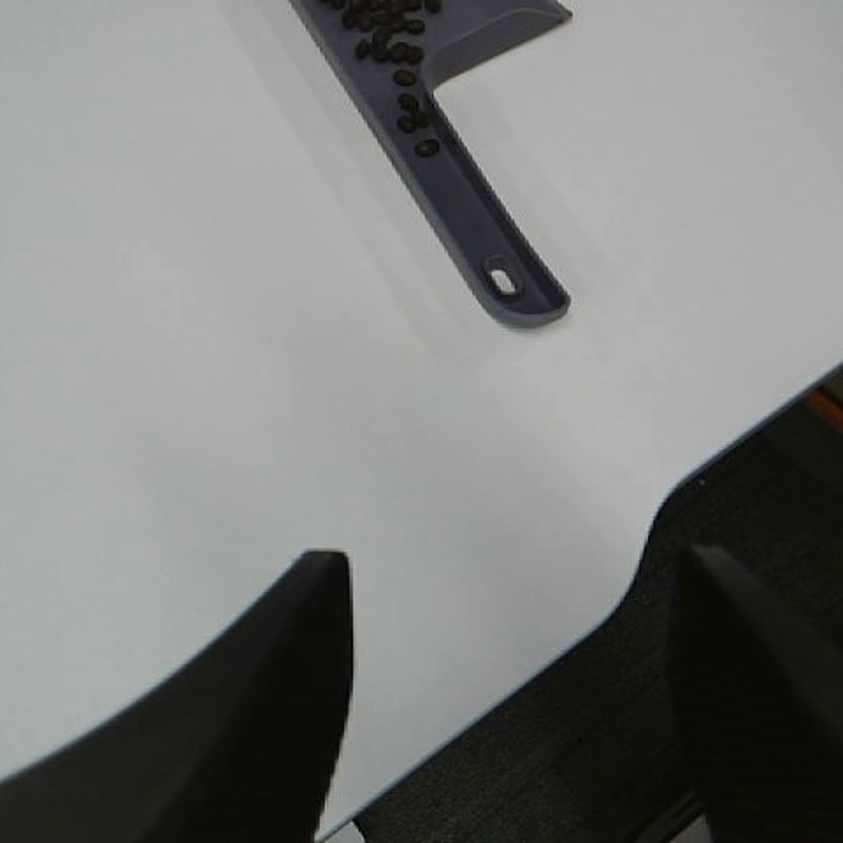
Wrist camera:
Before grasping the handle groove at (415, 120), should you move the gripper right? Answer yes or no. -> no
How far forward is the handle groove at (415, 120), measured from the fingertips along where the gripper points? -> 32.9cm along the approach axis.
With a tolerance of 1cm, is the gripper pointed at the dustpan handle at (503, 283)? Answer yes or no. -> no
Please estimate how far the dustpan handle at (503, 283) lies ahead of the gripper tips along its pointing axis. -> Looks like 27.1cm.
